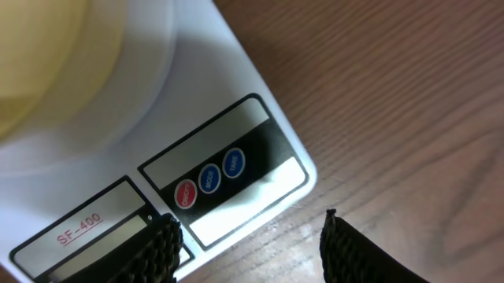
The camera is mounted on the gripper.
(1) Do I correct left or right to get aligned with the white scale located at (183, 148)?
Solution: Left
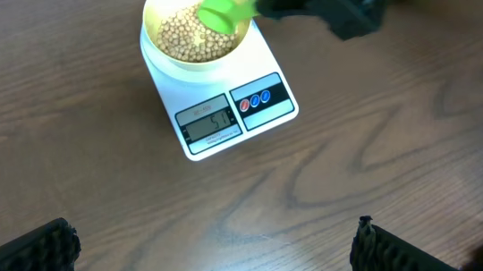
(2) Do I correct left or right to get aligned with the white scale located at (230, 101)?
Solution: Right
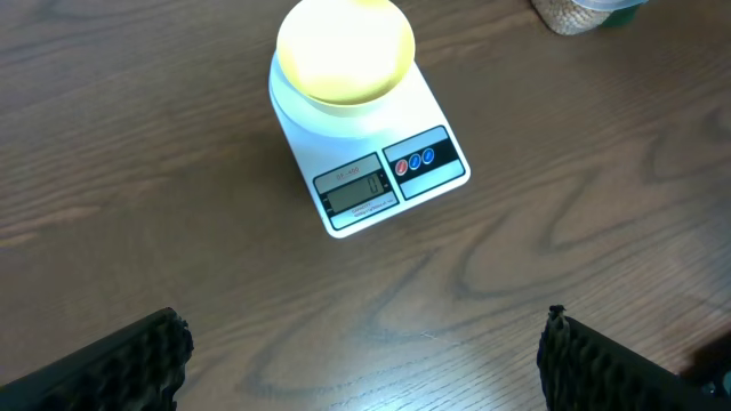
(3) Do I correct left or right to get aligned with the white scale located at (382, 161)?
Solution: Right
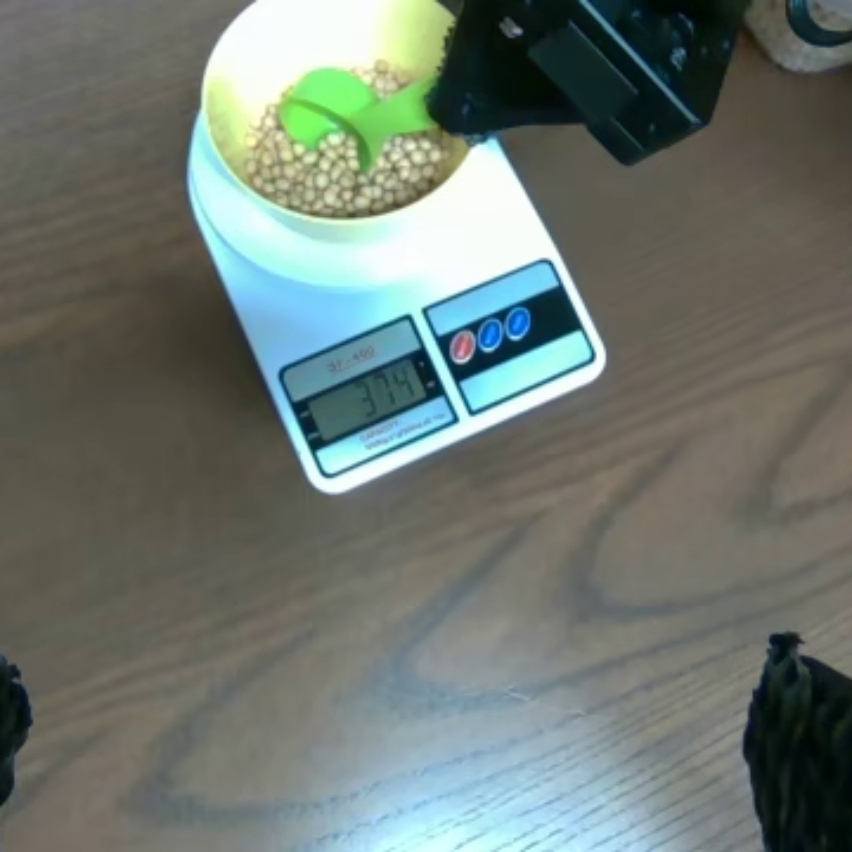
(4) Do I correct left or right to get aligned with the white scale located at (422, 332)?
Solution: Right
